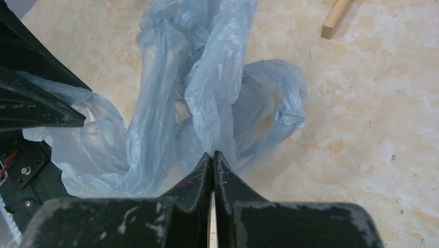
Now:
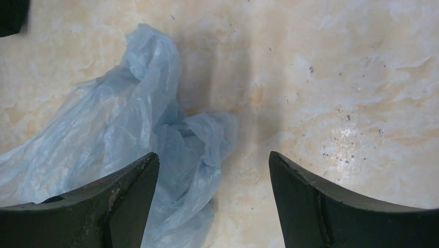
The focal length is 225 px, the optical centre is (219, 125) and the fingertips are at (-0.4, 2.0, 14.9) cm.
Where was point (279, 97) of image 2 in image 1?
[354, 160]
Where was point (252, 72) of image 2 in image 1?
[344, 129]
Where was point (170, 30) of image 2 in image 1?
[301, 61]
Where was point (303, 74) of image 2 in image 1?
[384, 156]
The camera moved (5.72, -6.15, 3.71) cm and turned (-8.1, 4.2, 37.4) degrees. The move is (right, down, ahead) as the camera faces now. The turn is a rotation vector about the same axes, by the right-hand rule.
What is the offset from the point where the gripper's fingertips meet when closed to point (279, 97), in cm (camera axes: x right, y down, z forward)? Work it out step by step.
Same point in image 1: (354, 160)
Lens distortion: small
With the camera's turn undone = (354, 160) rotated by (8.1, -4.2, -37.4) degrees = (319, 48)
Parallax in y = 48 − 97 = -49 px
Pixels from centre = 48 − 125 = -77 px
Depth = (focal length × move down − pixels from centre × move ahead) / parallax = (225 × (-6.15) − (-77) × 3.71) / (-49) = (-1383.75 − (-285.67)) / (-49) = -1098.08 / (-49) = 22.4 cm
Right of the camera = (x − centre x) × depth / focal length = (279 − 219) × 22.4 / 225 = 6.0 cm
Down from the camera = (y − centre y) × depth / focal length = (97 − 125) × 22.4 / 225 = -2.8 cm
From the fingertips = (right, down, depth) − fingertips = (6.0, -2.8, 22.4) − (-0.4, 2.0, 14.9) = (6.4, -4.8, 7.5) cm
Between the fingers? no
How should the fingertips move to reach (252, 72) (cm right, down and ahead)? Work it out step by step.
Same point in image 1: (344, 129)
Lens distortion: small
With the camera's turn undone = (344, 129) rotated by (8.1, -4.2, -37.4) degrees = (295, 28)
Parallax in y = 28 − 72 = -44 px
Pixels from centre = 28 − 125 = -97 px
Depth = (focal length × move down − pixels from centre × move ahead) / parallax = (225 × (-6.15) − (-97) × 3.71) / (-44) = (-1383.75 − (-359.87)) / (-44) = -1023.88 / (-44) = 23.3 cm
Right of the camera = (x − centre x) × depth / focal length = (252 − 219) × 23.3 / 225 = 3.4 cm
Down from the camera = (y − centre y) × depth / focal length = (72 − 125) × 23.3 / 225 = -5.5 cm
From the fingertips = (right, down, depth) − fingertips = (3.4, -5.5, 23.3) − (-0.4, 2.0, 14.9) = (3.8, -7.5, 8.4) cm
Between the fingers? no
